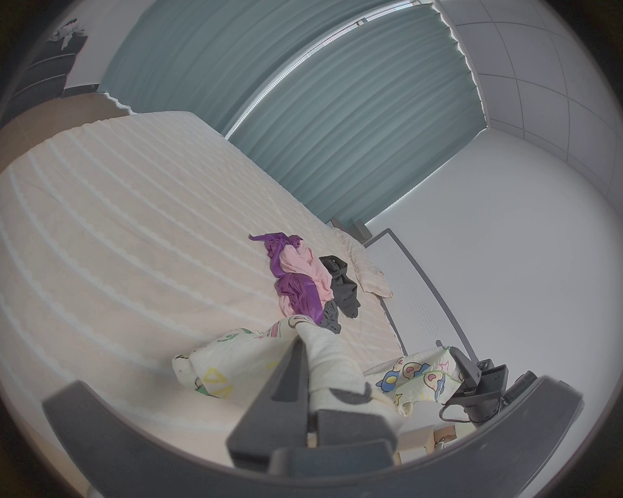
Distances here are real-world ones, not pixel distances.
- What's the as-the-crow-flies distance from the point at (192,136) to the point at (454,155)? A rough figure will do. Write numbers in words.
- Two hundred fifty-six centimetres
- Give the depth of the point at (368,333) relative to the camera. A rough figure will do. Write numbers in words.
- Eighty-one centimetres
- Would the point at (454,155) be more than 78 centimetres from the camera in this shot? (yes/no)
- Yes
